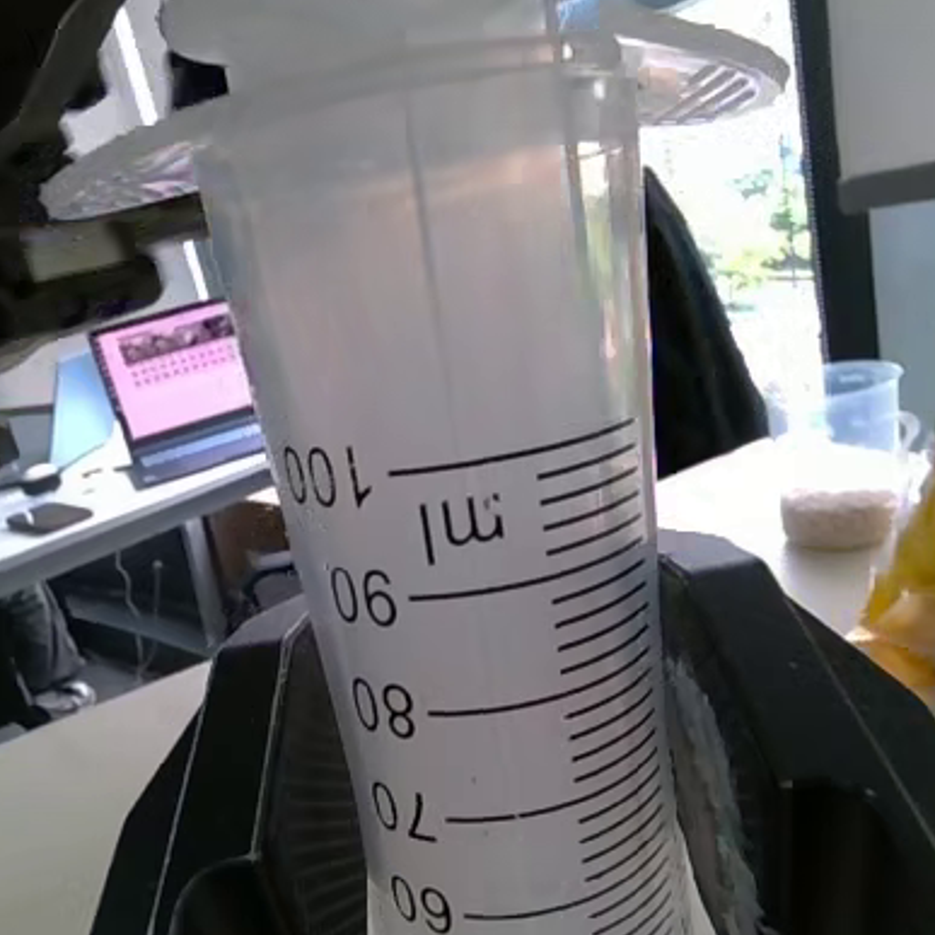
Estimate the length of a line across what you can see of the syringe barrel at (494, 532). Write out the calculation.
Actual size ≈ 3.0 cm
Edge pixels: (295, 554), (653, 516)
Size in pixels = √((653 - 295)² + (554 - 516)²) = 360 px
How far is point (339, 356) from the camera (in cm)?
7.2
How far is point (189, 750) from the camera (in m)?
0.074
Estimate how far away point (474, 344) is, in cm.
7.0
